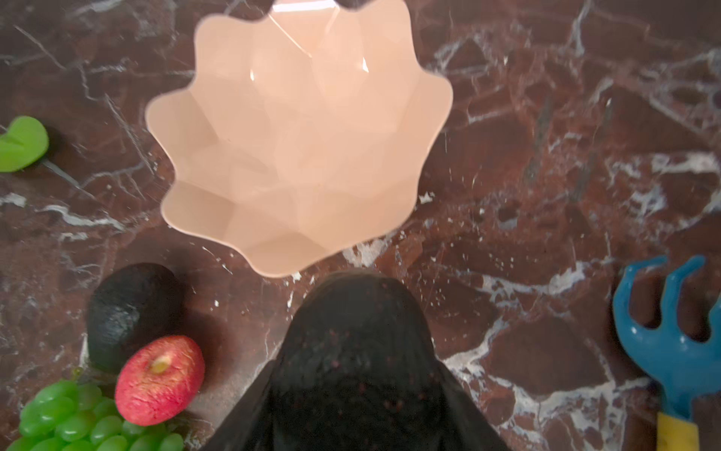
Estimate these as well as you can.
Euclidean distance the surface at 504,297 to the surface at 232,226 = 0.24 m
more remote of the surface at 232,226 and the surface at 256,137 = the surface at 256,137
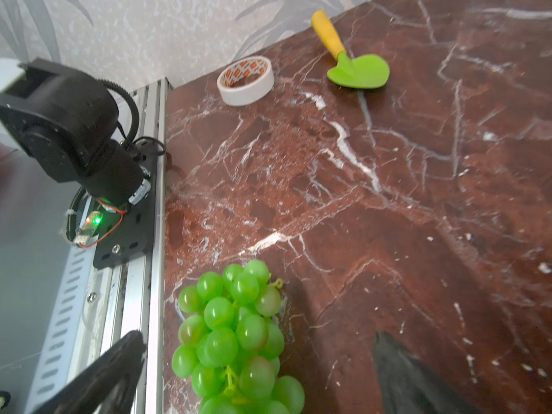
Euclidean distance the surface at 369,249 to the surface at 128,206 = 0.28 m
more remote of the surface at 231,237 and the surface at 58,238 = the surface at 58,238
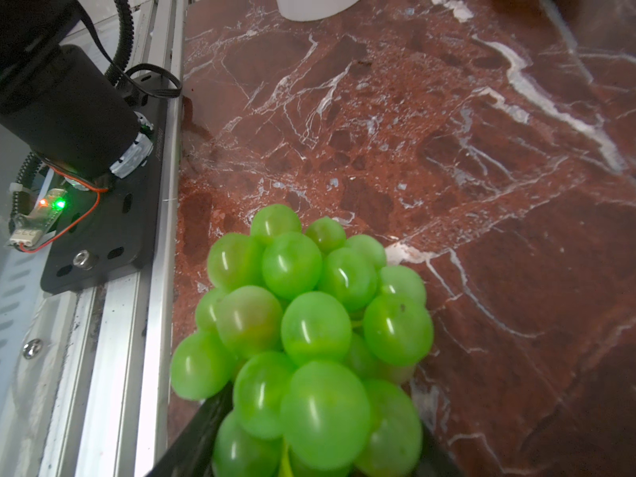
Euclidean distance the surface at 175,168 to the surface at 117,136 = 0.04 m
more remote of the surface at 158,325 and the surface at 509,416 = the surface at 158,325
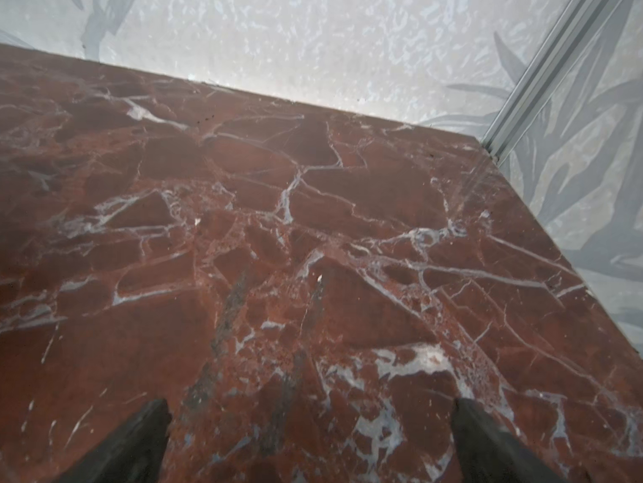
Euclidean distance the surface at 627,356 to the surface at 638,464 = 0.08 m
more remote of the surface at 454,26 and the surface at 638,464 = the surface at 454,26
